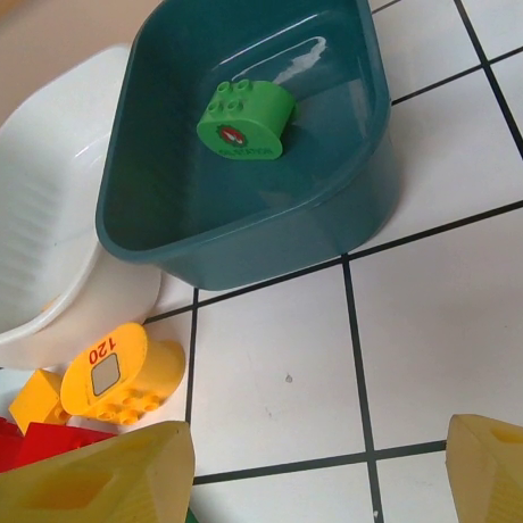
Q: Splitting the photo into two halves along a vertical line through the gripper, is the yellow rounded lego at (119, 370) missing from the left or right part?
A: Right
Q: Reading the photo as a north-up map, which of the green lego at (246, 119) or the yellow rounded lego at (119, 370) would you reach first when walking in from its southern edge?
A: The yellow rounded lego
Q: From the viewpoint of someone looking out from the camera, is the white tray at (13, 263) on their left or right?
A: Left
